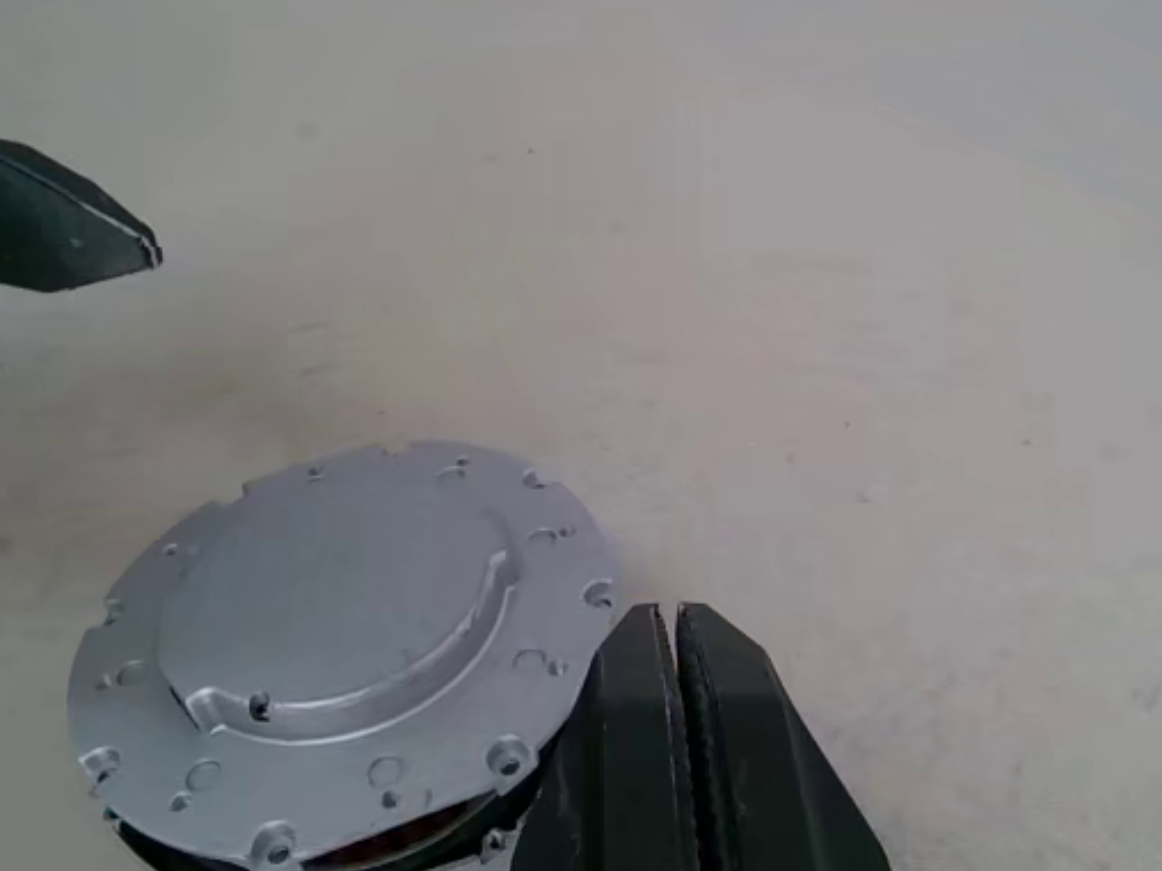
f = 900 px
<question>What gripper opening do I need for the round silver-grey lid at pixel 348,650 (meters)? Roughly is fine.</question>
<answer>Around 0.09 meters</answer>
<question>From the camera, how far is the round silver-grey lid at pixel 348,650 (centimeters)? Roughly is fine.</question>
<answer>Around 12 centimeters</answer>
